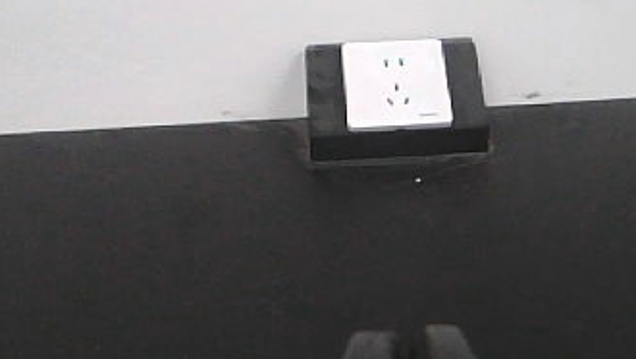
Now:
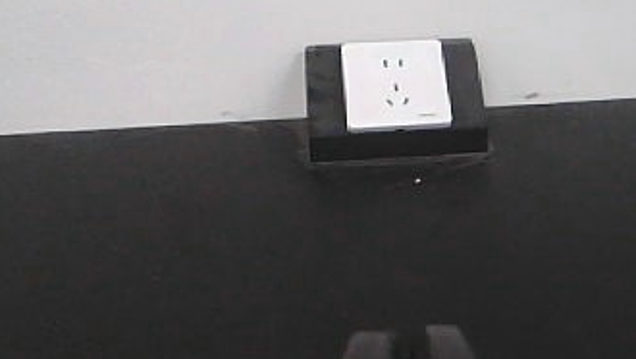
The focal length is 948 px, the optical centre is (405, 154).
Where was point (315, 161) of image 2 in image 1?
[315, 160]
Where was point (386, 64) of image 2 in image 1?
[386, 64]
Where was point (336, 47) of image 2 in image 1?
[336, 46]
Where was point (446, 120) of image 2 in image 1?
[446, 120]
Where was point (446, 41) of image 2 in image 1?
[446, 40]
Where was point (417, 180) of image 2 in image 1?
[417, 179]
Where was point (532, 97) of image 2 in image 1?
[533, 97]
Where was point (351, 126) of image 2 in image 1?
[352, 125]
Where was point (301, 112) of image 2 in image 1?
[301, 112]
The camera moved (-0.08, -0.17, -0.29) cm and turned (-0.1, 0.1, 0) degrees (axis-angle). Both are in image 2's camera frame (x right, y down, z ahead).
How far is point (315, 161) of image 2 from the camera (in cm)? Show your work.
Match in image 1: (315, 160)
Lens distortion: small
Without the rotation = (315, 160) rotated by (0.1, -0.1, 0) degrees = (313, 158)
Disparity in y = 158 − 161 = -3 px, too small to triangulate
Depth by eye ≈ 76.7 cm
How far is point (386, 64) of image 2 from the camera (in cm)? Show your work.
Match in image 1: (386, 64)
Lens distortion: small
Without the rotation = (386, 64) rotated by (0.1, -0.1, 0) degrees = (384, 62)
Disparity in x = 384 − 386 = -2 px, too small to triangulate
Depth by eye ≈ 80.0 cm
